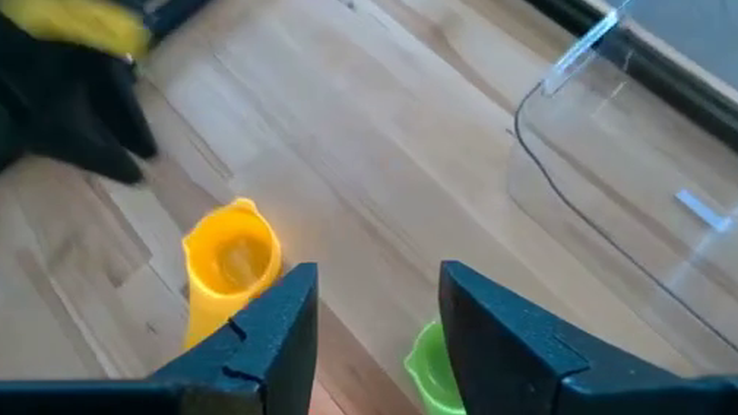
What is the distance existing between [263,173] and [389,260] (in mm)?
136

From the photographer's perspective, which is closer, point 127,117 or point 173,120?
point 127,117

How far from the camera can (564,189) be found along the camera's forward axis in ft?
1.279

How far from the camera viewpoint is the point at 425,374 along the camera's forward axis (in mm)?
339

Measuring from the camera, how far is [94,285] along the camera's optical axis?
40.2 cm

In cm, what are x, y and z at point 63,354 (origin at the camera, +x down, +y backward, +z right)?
(12.5, -38.8, -26.1)

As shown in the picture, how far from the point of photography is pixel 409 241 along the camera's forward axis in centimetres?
39.0

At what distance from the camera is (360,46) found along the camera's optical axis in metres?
0.445

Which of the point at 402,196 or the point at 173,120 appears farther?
the point at 173,120

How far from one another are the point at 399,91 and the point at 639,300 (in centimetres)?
25.3

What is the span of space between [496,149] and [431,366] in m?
0.183

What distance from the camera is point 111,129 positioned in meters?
0.262

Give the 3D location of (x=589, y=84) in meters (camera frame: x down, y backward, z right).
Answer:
(-0.105, -0.412, 0.187)

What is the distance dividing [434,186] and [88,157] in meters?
0.260

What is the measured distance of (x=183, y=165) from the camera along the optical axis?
1.404 feet

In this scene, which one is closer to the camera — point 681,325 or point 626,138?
point 681,325

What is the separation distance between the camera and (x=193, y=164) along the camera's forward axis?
427mm

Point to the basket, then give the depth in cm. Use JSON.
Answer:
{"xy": [637, 171], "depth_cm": 38.8}
